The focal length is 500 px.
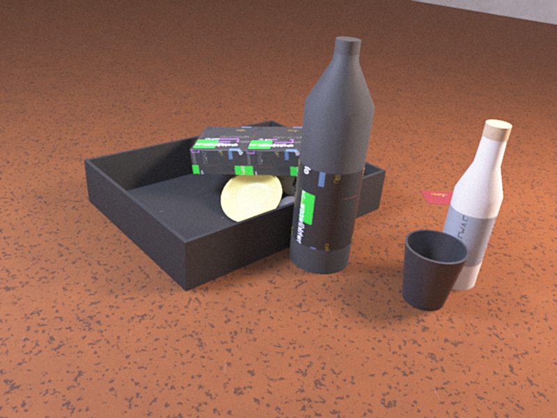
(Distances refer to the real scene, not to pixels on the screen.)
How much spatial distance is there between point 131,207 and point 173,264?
0.12 metres

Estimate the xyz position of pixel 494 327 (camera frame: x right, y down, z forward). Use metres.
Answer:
(0.273, 0.149, 0.627)

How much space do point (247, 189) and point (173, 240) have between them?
24.3cm

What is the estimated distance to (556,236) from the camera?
0.85 meters

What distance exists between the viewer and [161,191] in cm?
87.7

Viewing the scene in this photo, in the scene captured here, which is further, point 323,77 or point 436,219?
point 436,219

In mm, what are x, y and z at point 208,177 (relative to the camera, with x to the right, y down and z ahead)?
(-132, -59, 939)

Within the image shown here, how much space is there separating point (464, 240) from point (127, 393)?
450 millimetres

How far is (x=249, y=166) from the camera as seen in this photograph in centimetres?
81.8

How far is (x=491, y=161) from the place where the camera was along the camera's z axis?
613 mm

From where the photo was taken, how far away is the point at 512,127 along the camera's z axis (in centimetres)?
136.8

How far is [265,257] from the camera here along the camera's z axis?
72.5 centimetres

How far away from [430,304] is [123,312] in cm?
38.4

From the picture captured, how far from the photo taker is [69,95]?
1.32 meters

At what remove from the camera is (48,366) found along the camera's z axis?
518 mm

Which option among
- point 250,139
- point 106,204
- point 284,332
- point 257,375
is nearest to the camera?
point 257,375

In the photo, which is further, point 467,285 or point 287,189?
point 287,189
